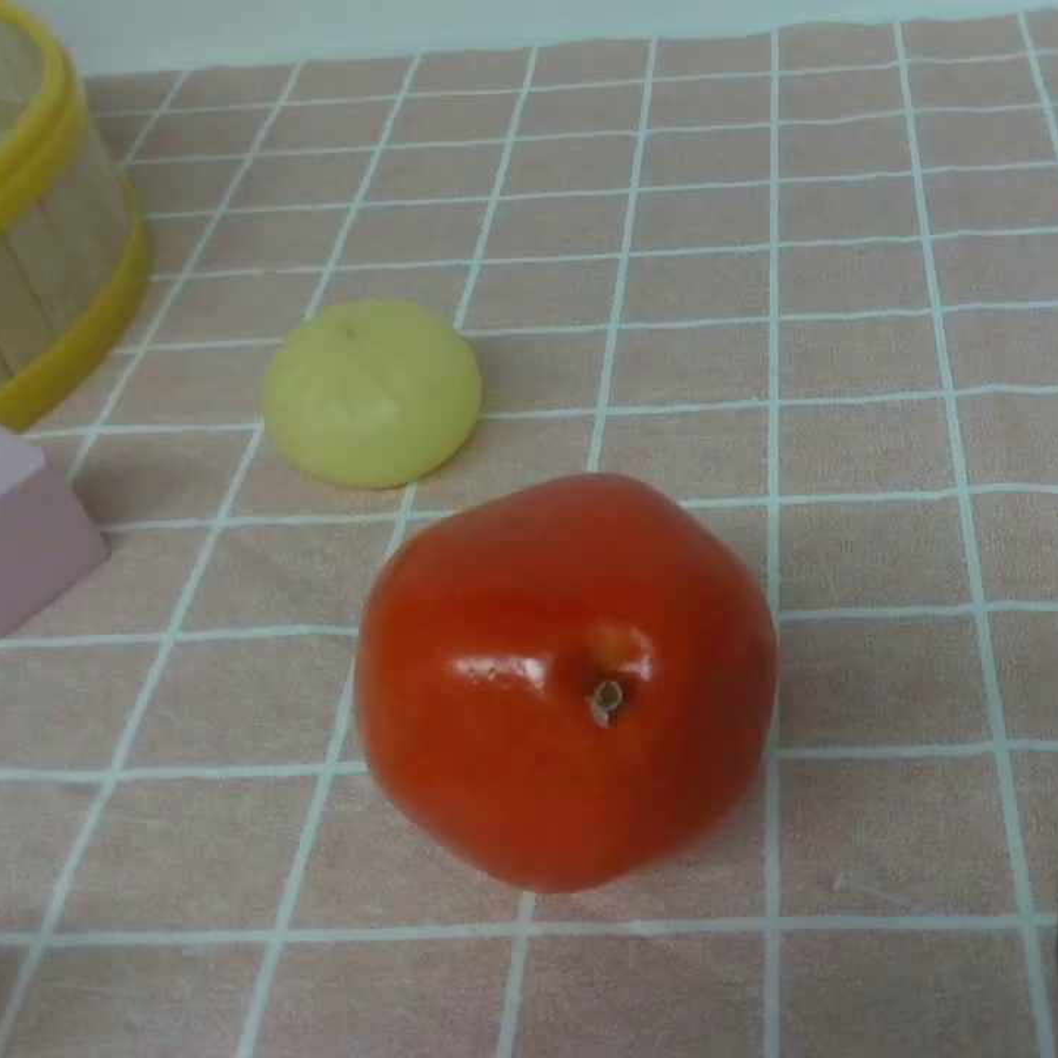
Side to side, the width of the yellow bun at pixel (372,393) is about 55mm.
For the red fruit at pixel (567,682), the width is 77mm.
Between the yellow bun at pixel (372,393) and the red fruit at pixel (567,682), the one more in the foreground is the red fruit.
